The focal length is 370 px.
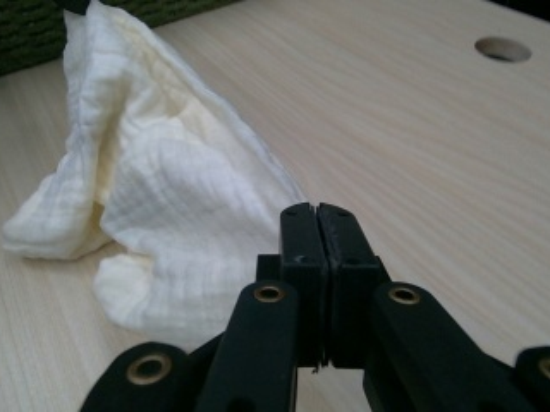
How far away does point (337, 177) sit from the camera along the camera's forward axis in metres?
0.24

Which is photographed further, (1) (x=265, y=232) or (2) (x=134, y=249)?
(2) (x=134, y=249)

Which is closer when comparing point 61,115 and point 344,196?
point 344,196

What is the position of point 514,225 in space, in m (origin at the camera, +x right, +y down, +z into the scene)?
(0.139, 0.011, 0.214)

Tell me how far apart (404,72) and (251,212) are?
0.25m

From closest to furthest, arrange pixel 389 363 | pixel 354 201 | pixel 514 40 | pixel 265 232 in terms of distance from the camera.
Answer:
pixel 389 363 < pixel 265 232 < pixel 354 201 < pixel 514 40

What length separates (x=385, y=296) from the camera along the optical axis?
7.1 cm

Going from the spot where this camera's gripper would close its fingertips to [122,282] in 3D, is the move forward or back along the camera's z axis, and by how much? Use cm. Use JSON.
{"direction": "forward", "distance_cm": 4.6}

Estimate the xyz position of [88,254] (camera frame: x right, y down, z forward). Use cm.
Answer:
(-10.6, 2.8, 21.1)

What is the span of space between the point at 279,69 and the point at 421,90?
12.1 centimetres

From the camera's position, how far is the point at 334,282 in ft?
0.25

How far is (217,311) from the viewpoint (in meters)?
0.13

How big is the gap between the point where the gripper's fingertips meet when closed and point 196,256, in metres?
0.05

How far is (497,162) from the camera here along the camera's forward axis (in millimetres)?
247

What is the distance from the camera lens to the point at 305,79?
1.034ft

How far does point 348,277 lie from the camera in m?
0.07

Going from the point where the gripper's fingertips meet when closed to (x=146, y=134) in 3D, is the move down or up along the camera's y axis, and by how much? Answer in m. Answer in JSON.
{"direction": "up", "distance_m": 0.039}

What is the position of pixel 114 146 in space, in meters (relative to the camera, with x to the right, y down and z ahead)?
(-0.075, -0.028, 0.174)

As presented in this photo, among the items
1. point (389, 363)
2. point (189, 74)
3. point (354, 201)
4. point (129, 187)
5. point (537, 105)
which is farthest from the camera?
point (537, 105)

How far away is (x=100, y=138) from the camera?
0.563 feet

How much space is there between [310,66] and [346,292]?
28.9 centimetres

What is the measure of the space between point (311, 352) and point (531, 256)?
18.0cm

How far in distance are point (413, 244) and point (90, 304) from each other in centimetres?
17.6

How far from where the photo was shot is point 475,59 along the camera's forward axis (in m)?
0.33

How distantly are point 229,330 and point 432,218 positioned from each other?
188mm

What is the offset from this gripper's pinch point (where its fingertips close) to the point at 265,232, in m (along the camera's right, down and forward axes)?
(-0.012, 0.000, 0.013)

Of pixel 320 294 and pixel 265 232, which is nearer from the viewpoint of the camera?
pixel 320 294
